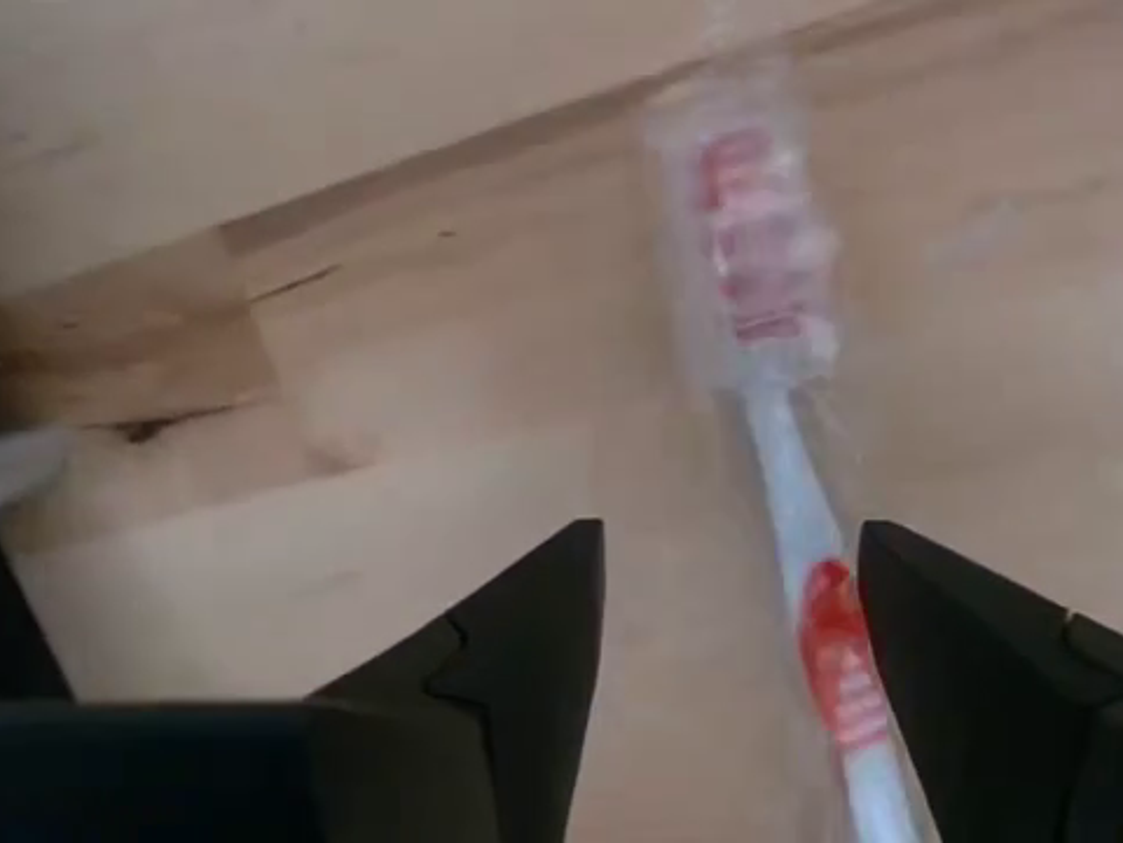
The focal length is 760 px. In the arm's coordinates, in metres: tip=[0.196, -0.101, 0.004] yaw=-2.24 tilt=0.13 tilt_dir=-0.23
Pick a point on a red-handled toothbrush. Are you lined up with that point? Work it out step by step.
Red-handled toothbrush: pixel (791, 495)
Where the gripper would land: (734, 512)
Gap right in the picture: about 0.009 m
Gap up in the picture: about 0.005 m
Picture right, in the arm's axes = (cos(yaw), sin(yaw)) = (cos(-2.24), sin(-2.24)) = (-0.620, -0.784)
Picture up, in the arm's axes = (-sin(yaw), cos(yaw)) = (0.784, -0.620)
Move = gap right * picture right + gap up * picture up = 0.009 * (-0.620, -0.784) + 0.005 * (0.784, -0.620) = (-0.002, -0.010) m
Goal = tip + move = (0.196, -0.101) + (-0.002, -0.010) = (0.194, -0.111) m
Length of the move = sqrt((-0.002)^2 + (-0.010)^2) = 0.010 m
Lined up (within 0.02 m)? 0.010 < 0.02, so yes
